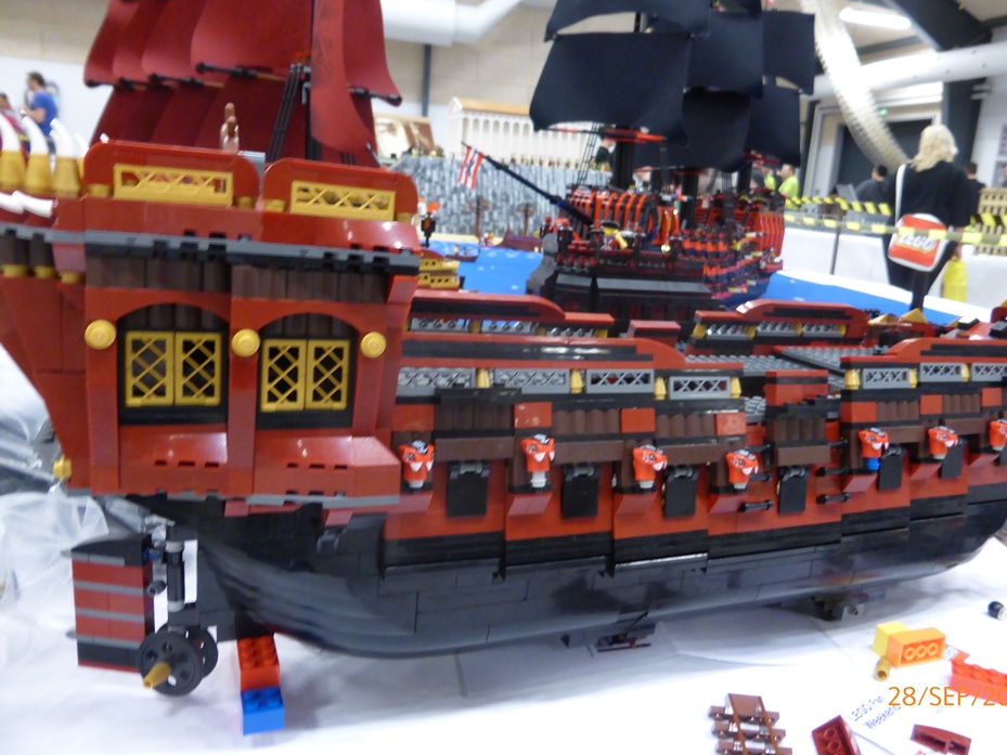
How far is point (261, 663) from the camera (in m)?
0.344
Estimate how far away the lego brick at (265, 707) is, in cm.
31.8
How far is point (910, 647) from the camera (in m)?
0.423
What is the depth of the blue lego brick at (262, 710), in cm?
31.8
